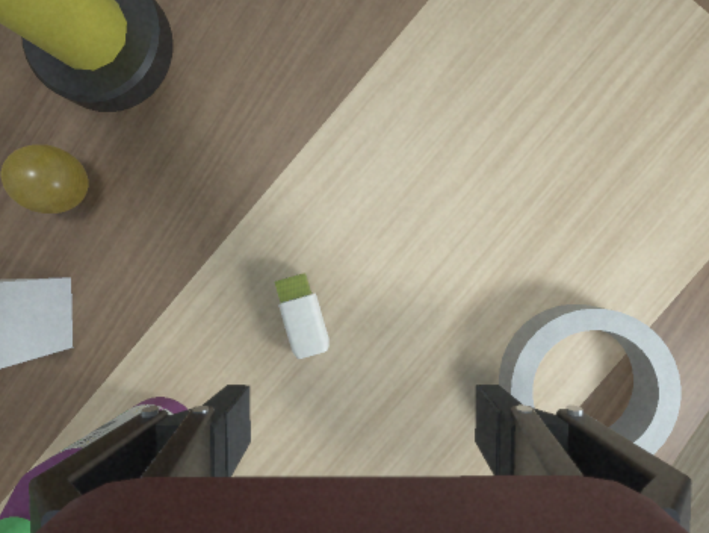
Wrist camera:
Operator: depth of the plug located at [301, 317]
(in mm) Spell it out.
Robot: Two hundred fifty-four millimetres
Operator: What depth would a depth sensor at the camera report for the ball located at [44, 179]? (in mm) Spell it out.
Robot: Two hundred forty millimetres
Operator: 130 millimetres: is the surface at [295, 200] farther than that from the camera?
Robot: Yes
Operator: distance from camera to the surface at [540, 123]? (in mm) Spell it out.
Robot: Two hundred sixty millimetres
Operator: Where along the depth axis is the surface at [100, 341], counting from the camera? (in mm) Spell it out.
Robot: Two hundred eighty millimetres
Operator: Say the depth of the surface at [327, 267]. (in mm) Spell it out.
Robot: Two hundred seventy millimetres
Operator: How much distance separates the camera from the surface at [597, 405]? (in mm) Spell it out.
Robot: Two hundred sixty-two millimetres
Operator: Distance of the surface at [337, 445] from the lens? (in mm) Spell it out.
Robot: Two hundred seventy-two millimetres
